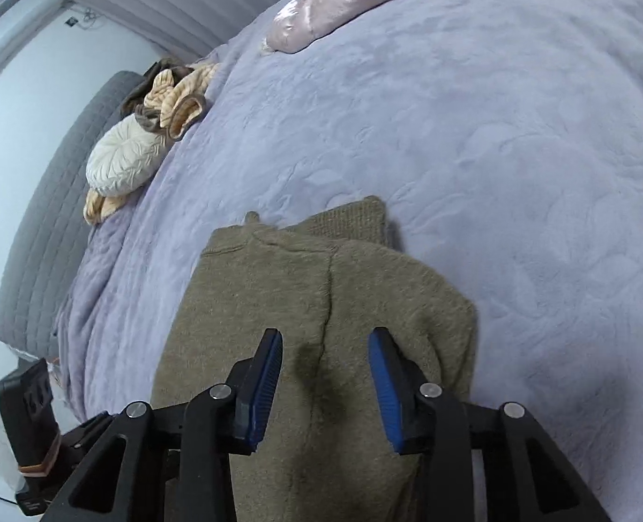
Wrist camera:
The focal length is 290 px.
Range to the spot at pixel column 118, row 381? Its depth is about 37.1 centimetres.
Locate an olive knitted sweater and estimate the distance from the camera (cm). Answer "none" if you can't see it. column 314, row 319, 14.3 centimetres
